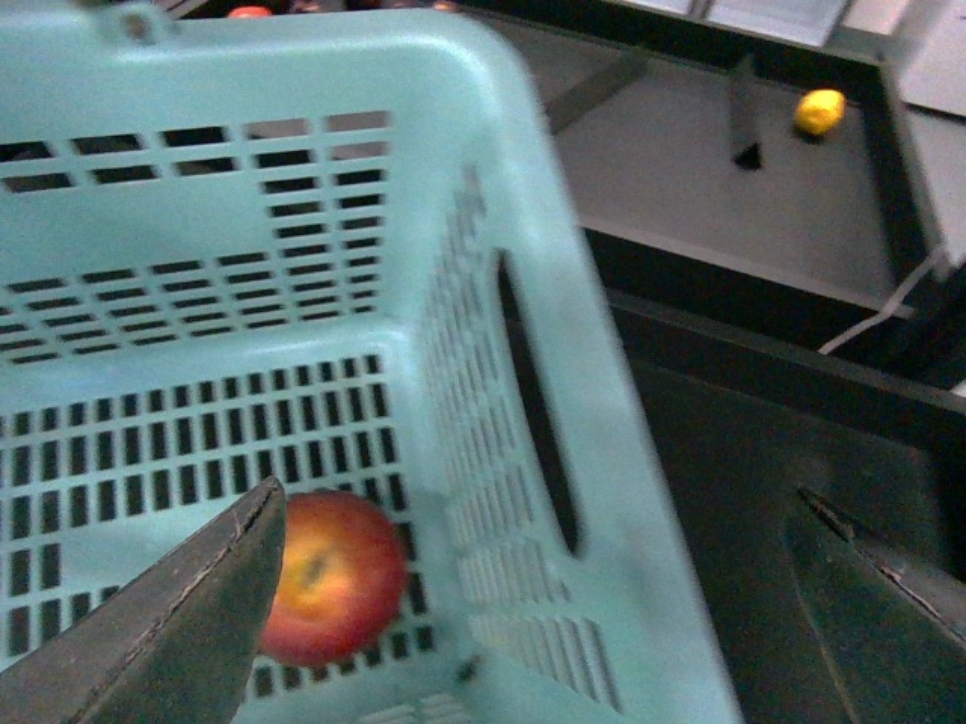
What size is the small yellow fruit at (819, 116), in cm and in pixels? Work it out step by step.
True size ~ 7.1 cm
Edge pixels: (819, 91), (819, 134)
Size in the image = 134 - 91 = 43 px
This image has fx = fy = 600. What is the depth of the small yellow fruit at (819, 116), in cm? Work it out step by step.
Distance from the camera = focal length * true size / size in the image = 600 * 7.1 / 43 = 99.1 cm
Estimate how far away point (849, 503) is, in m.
0.600
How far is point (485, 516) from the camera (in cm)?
26.9
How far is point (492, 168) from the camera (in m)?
0.208
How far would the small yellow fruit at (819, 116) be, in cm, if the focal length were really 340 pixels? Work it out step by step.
Distance from the camera = focal length * true size / size in the image = 340 * 7.1 / 43 = 56.1 cm
